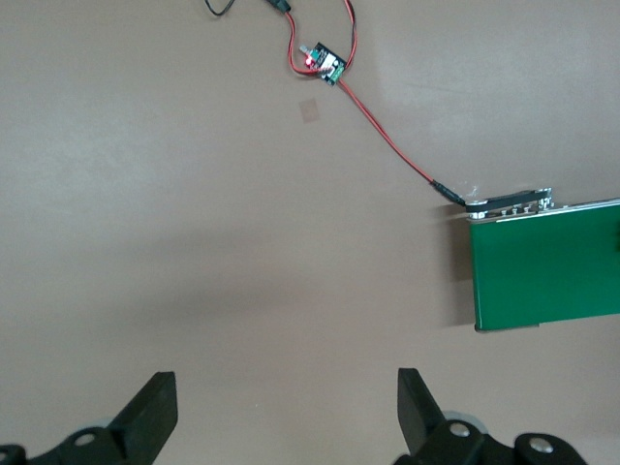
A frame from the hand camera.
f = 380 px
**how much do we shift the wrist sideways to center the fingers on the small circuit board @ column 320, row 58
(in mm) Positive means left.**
-19

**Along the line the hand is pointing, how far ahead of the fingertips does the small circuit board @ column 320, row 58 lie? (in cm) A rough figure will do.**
36

